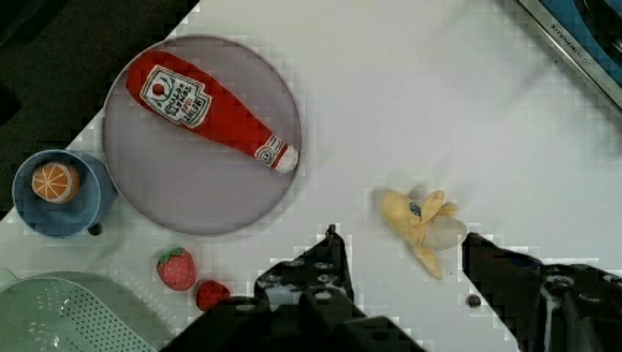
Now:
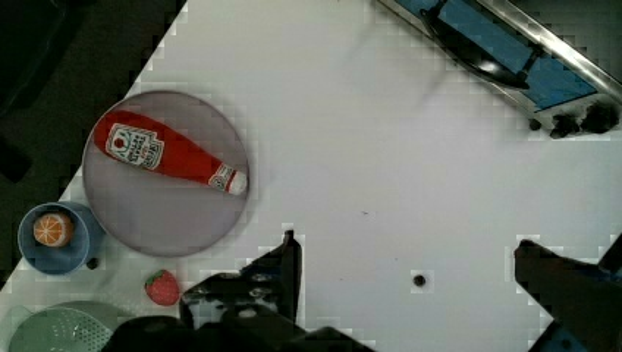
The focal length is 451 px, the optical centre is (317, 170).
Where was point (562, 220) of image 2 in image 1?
hidden
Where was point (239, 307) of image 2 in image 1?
on the gripper
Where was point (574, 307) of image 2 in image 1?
on the gripper
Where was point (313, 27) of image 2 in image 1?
out of view
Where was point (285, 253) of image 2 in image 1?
on the gripper
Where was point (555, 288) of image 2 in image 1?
on the gripper
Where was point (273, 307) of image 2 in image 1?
on the gripper
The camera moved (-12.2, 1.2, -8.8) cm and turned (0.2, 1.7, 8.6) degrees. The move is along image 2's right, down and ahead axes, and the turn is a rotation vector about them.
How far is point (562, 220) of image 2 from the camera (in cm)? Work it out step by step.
Match in image 1: hidden, so can't triangulate
Estimated depth: about 58.0 cm
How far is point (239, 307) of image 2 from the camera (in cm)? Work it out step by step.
Match in image 1: it moves with the camera, so can't triangulate
Estimated depth: about 10.3 cm
